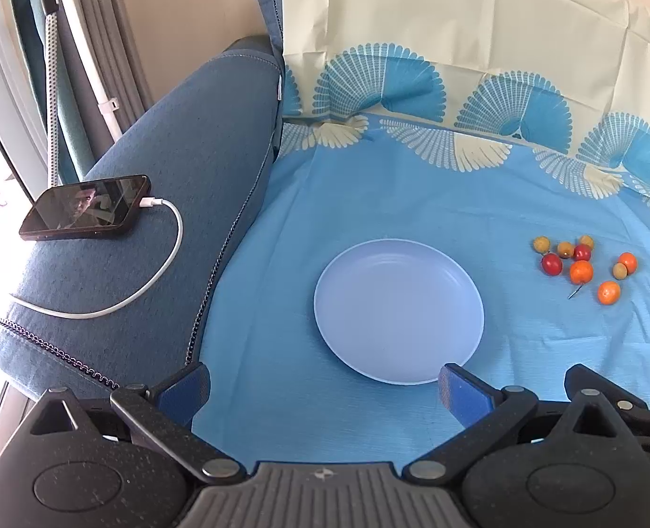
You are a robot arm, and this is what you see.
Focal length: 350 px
Q1. Can you tell how much farther the camera is from the surface at (x=560, y=297) than from the surface at (x=156, y=445) in millimeters? Return JSON.
A1. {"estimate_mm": 343}

Q2. Can you tell how much farther the camera is from the surface at (x=247, y=38) than from the surface at (x=74, y=186) in millimeters? Return JSON.
A2. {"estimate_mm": 402}

Q3. Can you tell how much farther the camera is from the surface at (x=177, y=40) than from the surface at (x=486, y=201) in millimeters? Return JSON.
A3. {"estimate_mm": 226}

Q4. How far does the camera sit from the surface at (x=335, y=283) in millimeters? Return JSON.
A4. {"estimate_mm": 413}

Q5. What's the 3D distance the surface at (x=335, y=283) to the surface at (x=486, y=201) in millimeters? Return JSON.
A5. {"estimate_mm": 304}

